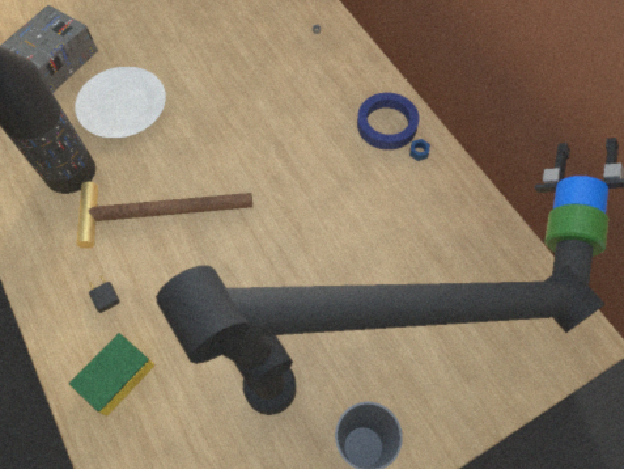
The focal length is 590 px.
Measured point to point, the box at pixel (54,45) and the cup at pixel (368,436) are 86.1 cm apart.
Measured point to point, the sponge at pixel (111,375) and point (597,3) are 85.6 cm apart.
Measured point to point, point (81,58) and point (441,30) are 70.2 cm apart.
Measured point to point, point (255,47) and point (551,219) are 66.8 cm apart.
